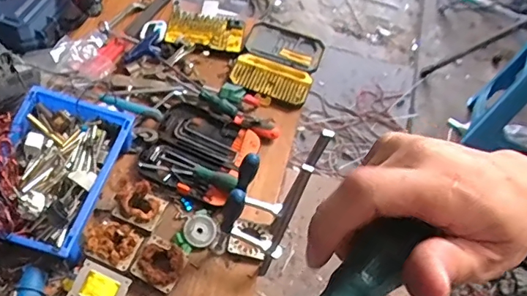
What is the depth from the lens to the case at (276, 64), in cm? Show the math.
Edge pixels: (236, 58), (311, 87)
Actual size across the line of sight ≈ 19.6 cm
Apparent size = sqrt((311 - 236)^2 + (87 - 58)^2) = 80 px
Focal length ≈ 480 px
Depth = focal length * actual size / apparent size = 480 * 19.6 / 80 = 117.6 cm
